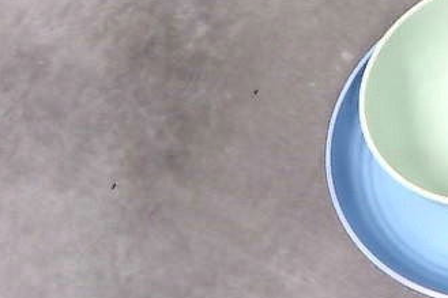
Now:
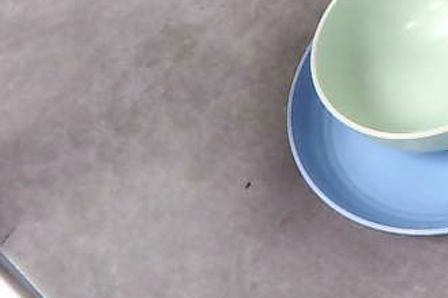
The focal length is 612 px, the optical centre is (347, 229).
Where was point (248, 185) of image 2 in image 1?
[114, 186]
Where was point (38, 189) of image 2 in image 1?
out of view
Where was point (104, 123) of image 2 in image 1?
out of view
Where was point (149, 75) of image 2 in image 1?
[6, 99]
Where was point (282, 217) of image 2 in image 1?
[150, 210]
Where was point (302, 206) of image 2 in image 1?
[168, 196]
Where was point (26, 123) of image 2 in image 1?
out of view
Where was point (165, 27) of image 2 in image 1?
[17, 52]
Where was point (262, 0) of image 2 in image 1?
[109, 14]
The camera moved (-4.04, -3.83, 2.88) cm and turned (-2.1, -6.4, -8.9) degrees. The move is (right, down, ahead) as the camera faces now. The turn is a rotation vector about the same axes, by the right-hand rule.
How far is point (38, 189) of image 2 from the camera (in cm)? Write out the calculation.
Same point in image 1: out of view, so can't triangulate
Estimated depth ≈ 49.7 cm
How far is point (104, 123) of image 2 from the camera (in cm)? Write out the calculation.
Same point in image 1: out of view, so can't triangulate
Estimated depth ≈ 50.0 cm
